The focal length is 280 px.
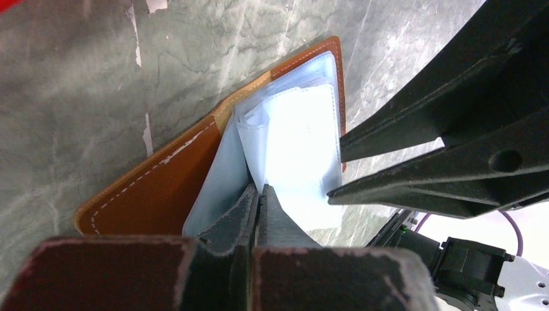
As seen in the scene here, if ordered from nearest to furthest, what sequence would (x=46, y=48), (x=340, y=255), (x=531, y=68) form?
(x=340, y=255)
(x=46, y=48)
(x=531, y=68)

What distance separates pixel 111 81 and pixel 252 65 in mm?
62

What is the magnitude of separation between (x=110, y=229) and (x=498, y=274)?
0.428 meters

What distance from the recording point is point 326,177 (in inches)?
5.75

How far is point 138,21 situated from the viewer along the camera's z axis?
3.52 inches

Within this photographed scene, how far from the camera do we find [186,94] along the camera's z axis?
0.110 metres

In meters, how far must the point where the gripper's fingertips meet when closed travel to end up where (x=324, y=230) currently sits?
0.123

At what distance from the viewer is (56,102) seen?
7.9 cm

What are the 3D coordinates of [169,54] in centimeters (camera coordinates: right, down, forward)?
(-3.7, -3.7, 10.0)

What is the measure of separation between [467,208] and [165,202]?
0.152 meters

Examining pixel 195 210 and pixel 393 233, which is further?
pixel 393 233

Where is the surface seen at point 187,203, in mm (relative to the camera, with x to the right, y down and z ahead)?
(-38, 20, 123)

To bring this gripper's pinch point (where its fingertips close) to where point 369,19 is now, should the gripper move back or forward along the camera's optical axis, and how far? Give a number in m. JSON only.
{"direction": "forward", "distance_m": 0.052}

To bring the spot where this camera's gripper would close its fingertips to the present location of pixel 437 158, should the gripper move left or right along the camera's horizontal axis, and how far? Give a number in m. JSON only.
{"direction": "right", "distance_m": 0.075}

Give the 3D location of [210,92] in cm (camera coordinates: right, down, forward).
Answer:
(-2.7, -2.7, 11.8)

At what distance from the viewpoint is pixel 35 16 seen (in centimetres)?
7.1

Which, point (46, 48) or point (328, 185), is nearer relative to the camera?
point (46, 48)

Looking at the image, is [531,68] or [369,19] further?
[369,19]

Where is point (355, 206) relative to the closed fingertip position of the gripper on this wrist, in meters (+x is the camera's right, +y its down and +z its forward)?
(0.092, 0.034, 0.143)

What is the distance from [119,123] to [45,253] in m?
0.070

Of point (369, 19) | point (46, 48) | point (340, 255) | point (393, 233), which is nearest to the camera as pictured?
point (340, 255)

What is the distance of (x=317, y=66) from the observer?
0.157m

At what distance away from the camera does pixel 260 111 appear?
0.409 feet

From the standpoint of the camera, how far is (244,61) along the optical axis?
12.7cm

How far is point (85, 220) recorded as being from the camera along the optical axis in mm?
94

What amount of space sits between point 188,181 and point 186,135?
0.066ft
